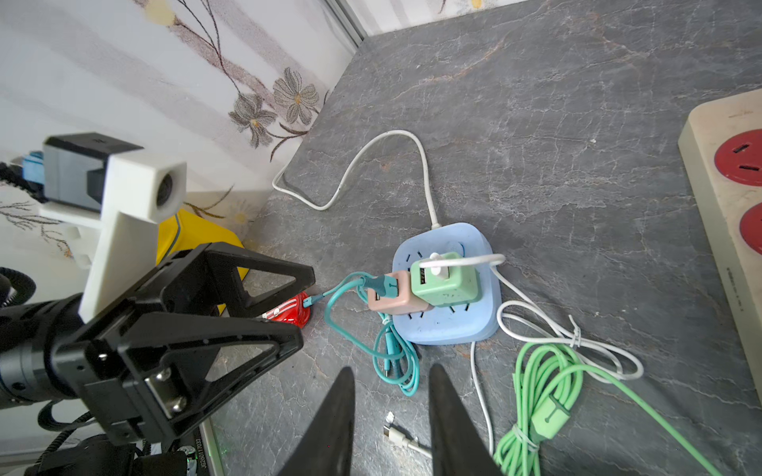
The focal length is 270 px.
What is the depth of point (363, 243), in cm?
36.1
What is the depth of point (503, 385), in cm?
21.3
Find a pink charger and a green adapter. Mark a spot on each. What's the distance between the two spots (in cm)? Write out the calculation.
Pink charger: pixel (403, 304), depth ≈ 20.6 cm
Green adapter: pixel (451, 288), depth ≈ 18.6 cm
Difference in the image plane ≈ 3.5 cm
Depth difference = 20.6 − 18.6 = 2.0 cm
Straight-line distance = √(difference in the image plane² + depth difference²) = √(3.5² + 2.0²) = 4.0 cm
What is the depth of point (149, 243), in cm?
15.8
